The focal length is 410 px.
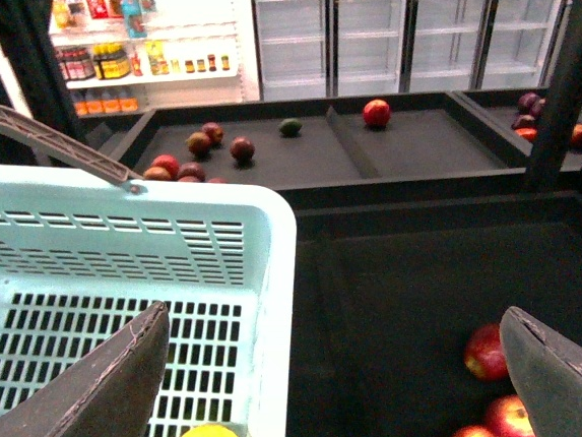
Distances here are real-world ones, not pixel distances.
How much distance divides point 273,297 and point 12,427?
218 mm

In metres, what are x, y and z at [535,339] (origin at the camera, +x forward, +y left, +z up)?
(0.085, -0.053, -0.026)

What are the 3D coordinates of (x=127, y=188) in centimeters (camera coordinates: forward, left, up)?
(32.3, 12.9, 2.4)

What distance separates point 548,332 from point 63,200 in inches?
14.08

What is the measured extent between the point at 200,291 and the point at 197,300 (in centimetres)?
1.2

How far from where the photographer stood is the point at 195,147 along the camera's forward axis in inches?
40.94

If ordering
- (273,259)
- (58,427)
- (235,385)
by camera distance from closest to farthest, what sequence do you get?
(58,427) → (273,259) → (235,385)

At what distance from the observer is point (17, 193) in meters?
0.34

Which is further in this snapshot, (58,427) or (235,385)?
(235,385)

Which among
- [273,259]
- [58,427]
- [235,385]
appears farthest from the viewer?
[235,385]

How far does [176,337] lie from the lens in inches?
17.09

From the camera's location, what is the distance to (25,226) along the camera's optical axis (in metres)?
0.38

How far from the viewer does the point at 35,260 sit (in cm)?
43.2

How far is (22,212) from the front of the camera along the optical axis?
36.6 centimetres

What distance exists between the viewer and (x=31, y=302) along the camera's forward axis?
1.484 ft

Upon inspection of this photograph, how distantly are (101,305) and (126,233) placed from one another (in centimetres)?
12.5

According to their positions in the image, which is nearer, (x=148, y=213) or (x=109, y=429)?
(x=109, y=429)

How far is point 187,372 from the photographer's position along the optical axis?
41.1cm

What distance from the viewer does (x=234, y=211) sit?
33.4 centimetres

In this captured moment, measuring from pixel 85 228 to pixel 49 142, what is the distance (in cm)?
12.1

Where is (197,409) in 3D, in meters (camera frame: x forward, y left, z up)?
(0.408, 0.095, -0.194)

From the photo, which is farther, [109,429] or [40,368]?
[40,368]

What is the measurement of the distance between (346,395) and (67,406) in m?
0.48
